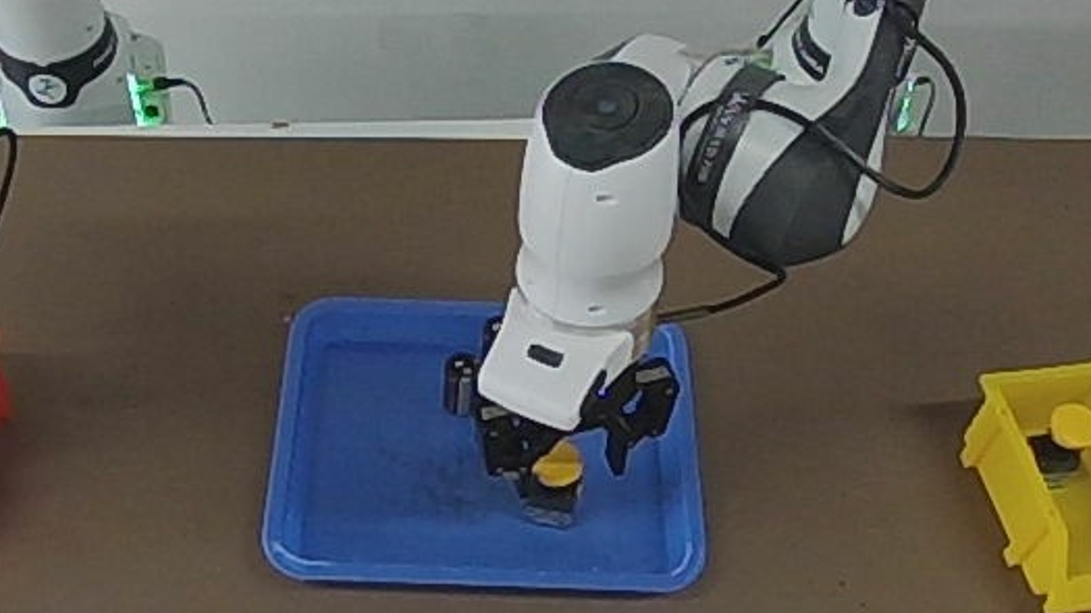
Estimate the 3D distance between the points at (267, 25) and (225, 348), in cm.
95.6
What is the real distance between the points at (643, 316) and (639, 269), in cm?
4.5
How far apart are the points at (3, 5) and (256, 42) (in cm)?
73.4
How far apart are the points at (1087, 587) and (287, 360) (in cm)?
63.7
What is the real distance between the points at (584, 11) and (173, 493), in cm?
117.9
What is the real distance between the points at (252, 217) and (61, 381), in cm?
23.7
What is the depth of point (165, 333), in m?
1.103
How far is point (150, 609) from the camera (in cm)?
95.0
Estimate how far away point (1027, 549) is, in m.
0.960
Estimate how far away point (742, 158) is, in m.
0.708
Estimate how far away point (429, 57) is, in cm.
195.9
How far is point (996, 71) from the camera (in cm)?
202.0
